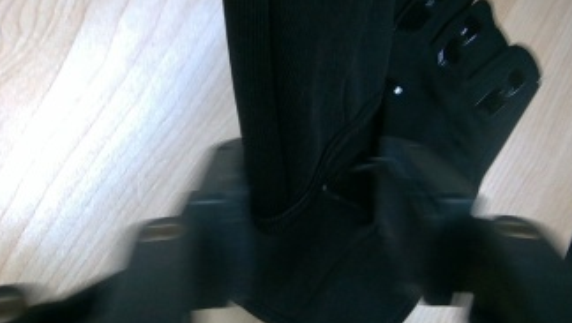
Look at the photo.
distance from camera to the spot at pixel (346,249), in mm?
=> The camera is 142 mm from the spot at pixel (346,249).
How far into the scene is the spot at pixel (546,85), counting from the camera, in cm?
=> Maybe 21 cm.
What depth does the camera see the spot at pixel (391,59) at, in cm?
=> Somewhere near 18 cm.
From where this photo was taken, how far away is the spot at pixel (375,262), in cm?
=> That's 14 cm.
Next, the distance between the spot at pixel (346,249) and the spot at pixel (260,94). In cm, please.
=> roughly 8 cm
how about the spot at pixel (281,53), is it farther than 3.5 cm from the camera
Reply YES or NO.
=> YES
